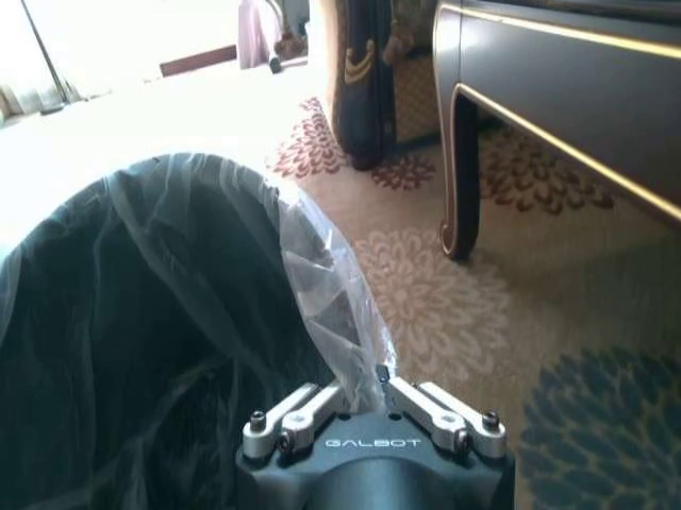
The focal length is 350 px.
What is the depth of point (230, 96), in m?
2.294
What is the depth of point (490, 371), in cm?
59.6
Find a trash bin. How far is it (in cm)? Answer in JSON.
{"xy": [187, 289], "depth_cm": 21.6}
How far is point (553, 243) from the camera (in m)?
0.790
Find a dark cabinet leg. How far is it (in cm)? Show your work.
Location: (458, 228)
Endpoints: (446, 174), (478, 175)
Apparent size = √((478 - 446)² + (175 - 174)²) = 32 px
Physical size ≈ 6.3 cm
Depth = focal length × physical size / apparent size = 350 × 6.3 / 32 = 68.9 cm
